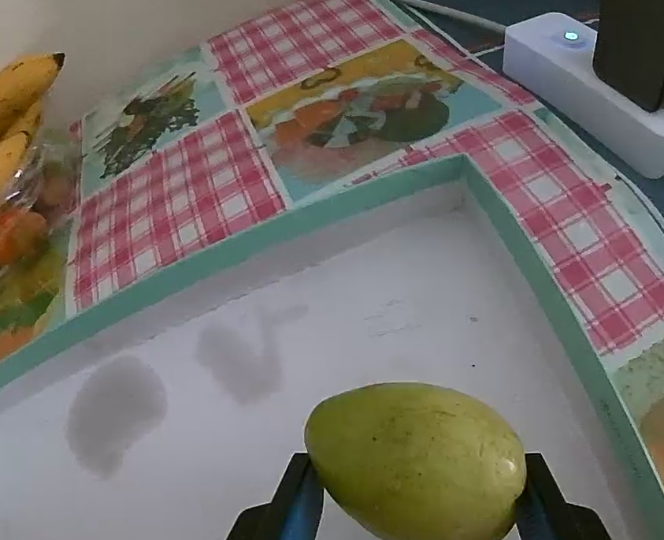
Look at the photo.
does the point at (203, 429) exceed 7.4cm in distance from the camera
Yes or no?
Yes

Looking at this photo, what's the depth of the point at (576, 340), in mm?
Depth: 144mm.

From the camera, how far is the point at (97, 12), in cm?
31.3cm, roughly.

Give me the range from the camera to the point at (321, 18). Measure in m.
About 0.329m.

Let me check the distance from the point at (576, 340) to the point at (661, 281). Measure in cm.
My estimate is 5.5cm.

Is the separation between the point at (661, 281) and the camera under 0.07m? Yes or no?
No

